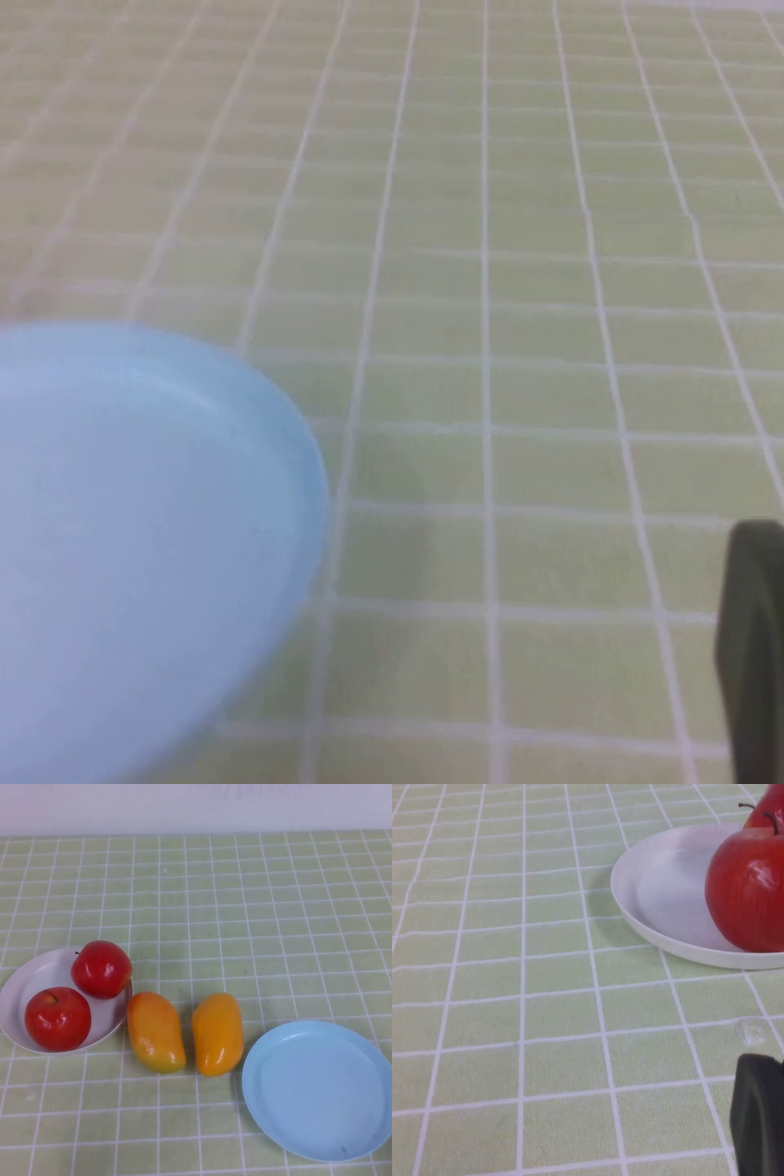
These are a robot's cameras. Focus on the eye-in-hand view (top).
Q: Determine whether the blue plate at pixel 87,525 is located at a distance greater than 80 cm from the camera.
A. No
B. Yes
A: A
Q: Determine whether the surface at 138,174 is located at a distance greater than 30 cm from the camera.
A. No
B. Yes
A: B
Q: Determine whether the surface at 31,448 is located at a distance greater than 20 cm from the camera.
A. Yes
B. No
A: A
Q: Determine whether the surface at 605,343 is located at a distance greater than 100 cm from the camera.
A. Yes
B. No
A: B
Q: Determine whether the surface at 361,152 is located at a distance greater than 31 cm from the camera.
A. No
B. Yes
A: B
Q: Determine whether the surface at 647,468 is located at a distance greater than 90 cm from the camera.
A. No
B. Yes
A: A
